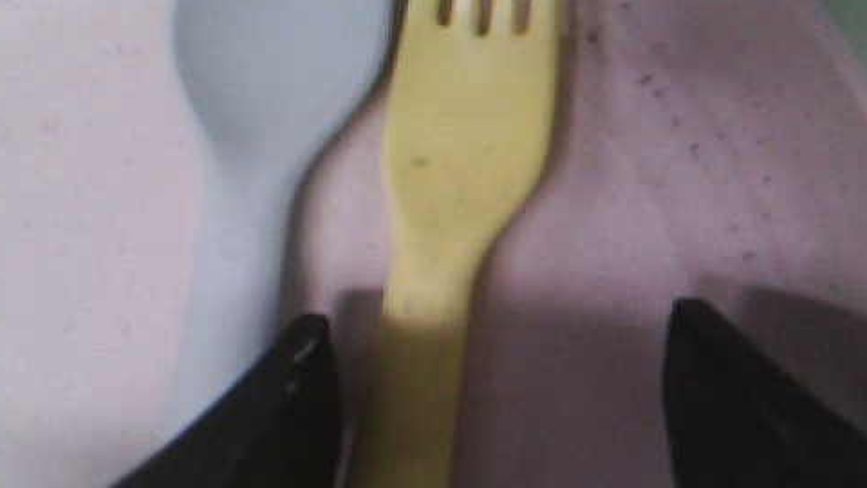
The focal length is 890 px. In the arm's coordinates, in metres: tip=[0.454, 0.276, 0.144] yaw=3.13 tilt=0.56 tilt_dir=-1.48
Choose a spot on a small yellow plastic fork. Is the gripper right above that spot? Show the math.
Small yellow plastic fork: pixel (474, 78)
Where the gripper would land: (521, 371)
Error right in the picture ~ -0.005 m
Error up in the picture ~ 0.043 m
Picture right, in the arm's axes = (cos(yaw), sin(yaw)) = (cos(3.13), sin(3.13)) = (-1.000, 0.012)
Picture up, in the arm's axes = (-sin(yaw), cos(yaw)) = (-0.012, -1.000)
Move = error right * picture right + error up * picture up = -0.005 * (-1.000, 0.012) + 0.043 * (-0.012, -1.000) = (0.004, -0.043) m
Target = tip + move = (0.454, 0.276) + (0.004, -0.043) = (0.458, 0.233) m
Distance to move = sqrt(0.004**2 + (-0.043)**2) = 0.043 m
Lined up (within 0.02 m)? 0.043 >= 0.02, so no
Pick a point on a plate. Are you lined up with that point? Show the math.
Plate: pixel (736, 168)
Where the gripper would land: (521, 371)
Error right in the picture ~ 0.033 m
Error up in the picture ~ 0.029 m
Picture right, in the arm's axes = (cos(yaw), sin(yaw)) = (cos(3.13), sin(3.13)) = (-1.000, 0.012)
Picture up, in the arm's axes = (-sin(yaw), cos(yaw)) = (-0.012, -1.000)
Move = error right * picture right + error up * picture up = 0.033 * (-1.000, 0.012) + 0.029 * (-0.012, -1.000) = (-0.033, -0.029) m
Target = tip + move = (0.454, 0.276) + (-0.033, -0.029) = (0.421, 0.247) m
Distance to move = sqrt((-0.033)**2 + (-0.029)**2) = 0.044 m
Lined up (within 0.02 m)? 0.044 >= 0.02, so no
